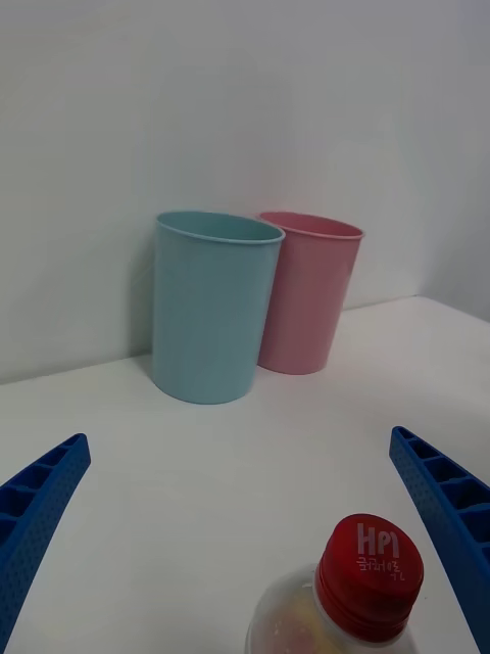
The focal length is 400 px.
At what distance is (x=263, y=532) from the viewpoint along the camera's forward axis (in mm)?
366

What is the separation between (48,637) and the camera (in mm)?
272

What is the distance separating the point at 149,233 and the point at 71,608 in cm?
42.5

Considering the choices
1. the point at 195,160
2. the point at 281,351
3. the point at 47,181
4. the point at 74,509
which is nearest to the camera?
the point at 74,509

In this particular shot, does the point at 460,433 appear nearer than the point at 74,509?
No

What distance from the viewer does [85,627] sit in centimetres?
28.0

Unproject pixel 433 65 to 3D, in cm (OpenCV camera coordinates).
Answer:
(34.8, -48.2, 72.7)

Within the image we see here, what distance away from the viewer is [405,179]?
0.824 meters

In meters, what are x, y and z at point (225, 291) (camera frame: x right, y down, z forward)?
(-0.021, -0.043, 0.464)

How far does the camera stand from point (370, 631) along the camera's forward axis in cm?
12.4

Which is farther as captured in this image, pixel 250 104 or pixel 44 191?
pixel 250 104

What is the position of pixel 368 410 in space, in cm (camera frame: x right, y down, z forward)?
(17.7, 11.6, 57.0)

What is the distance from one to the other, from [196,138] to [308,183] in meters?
0.227

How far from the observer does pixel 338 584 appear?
12.6 centimetres

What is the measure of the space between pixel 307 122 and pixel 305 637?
65.3 centimetres

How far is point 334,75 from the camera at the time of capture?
61.3cm

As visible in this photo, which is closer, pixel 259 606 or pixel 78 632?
pixel 259 606

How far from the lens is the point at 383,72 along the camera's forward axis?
0.666 meters

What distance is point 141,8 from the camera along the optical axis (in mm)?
432

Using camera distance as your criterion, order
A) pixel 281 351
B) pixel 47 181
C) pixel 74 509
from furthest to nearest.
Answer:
pixel 281 351 → pixel 47 181 → pixel 74 509

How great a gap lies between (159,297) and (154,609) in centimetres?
32.2

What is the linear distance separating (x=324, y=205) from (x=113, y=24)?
0.424 meters

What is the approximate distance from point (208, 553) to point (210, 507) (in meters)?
0.048
